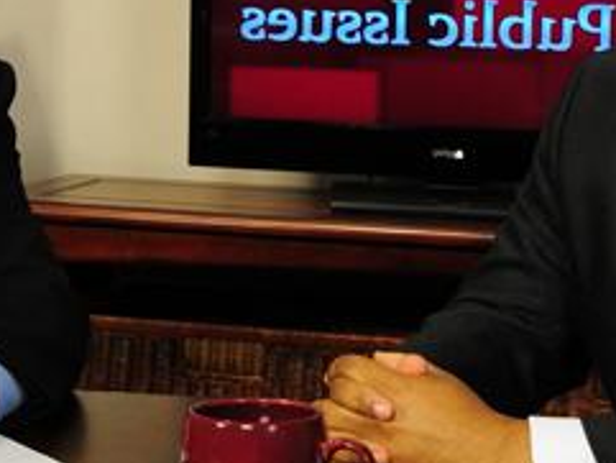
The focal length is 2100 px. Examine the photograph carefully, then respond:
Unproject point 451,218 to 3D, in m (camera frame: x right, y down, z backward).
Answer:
(0.24, -0.02, -3.61)

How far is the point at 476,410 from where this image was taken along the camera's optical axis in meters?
1.68

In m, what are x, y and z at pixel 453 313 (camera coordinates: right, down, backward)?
(0.14, 0.08, -2.08)

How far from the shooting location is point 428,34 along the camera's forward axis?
147 inches

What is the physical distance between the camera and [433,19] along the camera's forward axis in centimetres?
374

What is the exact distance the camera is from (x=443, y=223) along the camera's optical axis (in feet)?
11.7

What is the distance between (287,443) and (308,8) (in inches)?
95.0

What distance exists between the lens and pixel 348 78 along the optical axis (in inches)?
149

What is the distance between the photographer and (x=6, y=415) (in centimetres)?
195

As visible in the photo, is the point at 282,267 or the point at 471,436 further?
the point at 282,267

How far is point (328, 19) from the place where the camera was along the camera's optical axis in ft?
12.4

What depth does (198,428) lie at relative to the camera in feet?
4.69

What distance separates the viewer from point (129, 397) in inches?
80.9

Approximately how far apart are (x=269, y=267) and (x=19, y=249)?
4.75 ft

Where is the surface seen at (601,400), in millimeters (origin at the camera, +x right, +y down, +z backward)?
(492, 282, -3544)

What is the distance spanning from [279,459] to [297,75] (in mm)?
2419

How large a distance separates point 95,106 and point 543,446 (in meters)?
2.64

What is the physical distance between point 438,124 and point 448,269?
0.34 meters

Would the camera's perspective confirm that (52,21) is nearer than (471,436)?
No

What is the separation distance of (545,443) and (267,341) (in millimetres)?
2045
